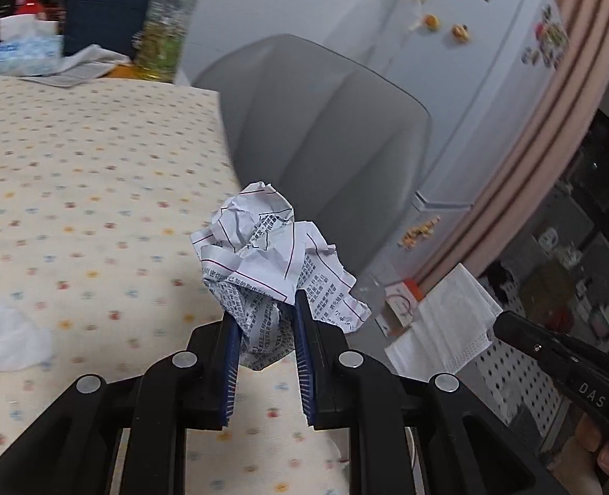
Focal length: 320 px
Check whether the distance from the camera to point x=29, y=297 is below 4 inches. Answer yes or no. no
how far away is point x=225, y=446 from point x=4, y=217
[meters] It's about 0.251 meters.
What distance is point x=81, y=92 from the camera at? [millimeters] Roughly 344 millimeters.
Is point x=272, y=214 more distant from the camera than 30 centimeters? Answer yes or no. no
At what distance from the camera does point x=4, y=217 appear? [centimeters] 17.6 centimeters, roughly.
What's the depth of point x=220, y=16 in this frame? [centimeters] Roughly 75.5 centimeters.
